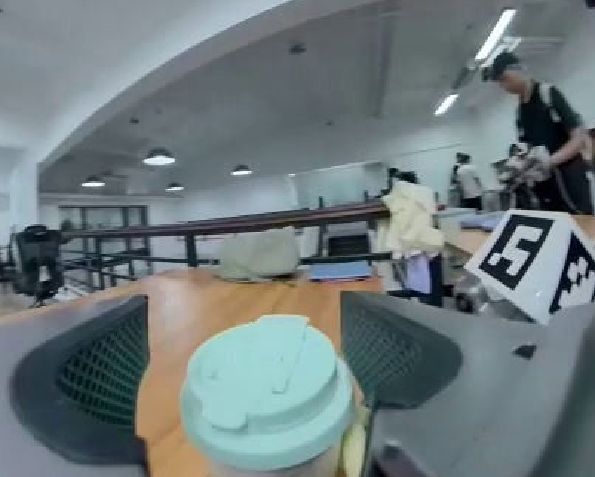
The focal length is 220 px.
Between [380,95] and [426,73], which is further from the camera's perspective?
[380,95]

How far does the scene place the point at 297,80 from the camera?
3.253 m

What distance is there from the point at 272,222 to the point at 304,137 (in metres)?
4.611

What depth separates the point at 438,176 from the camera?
180.99 inches

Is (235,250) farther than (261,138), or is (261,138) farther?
(261,138)

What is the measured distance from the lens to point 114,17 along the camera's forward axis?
108.2 cm

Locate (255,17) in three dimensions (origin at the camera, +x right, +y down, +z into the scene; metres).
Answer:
(-0.187, -1.246, 0.871)

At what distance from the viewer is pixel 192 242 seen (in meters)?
1.277

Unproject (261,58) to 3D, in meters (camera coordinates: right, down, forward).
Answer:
(-0.433, -2.576, 2.542)

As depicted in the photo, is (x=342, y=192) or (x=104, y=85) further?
(x=342, y=192)

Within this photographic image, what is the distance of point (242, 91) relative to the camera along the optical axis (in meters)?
3.287

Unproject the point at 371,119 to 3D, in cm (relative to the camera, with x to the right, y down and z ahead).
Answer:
(180.9, -264.8, 467.4)

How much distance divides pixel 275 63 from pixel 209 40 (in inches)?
86.86

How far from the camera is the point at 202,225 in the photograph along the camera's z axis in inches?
48.10

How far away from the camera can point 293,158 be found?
5.184 metres

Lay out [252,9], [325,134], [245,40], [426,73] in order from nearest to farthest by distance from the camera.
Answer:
[252,9]
[245,40]
[426,73]
[325,134]

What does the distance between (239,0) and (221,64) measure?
2078 millimetres

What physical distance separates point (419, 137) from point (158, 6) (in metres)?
5.286

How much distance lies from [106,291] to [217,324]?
58.5 centimetres

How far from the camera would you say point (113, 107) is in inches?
55.28

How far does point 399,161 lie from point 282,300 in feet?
16.580

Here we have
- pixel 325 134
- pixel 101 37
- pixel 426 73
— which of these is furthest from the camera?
pixel 325 134

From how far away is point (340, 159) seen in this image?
4992 mm
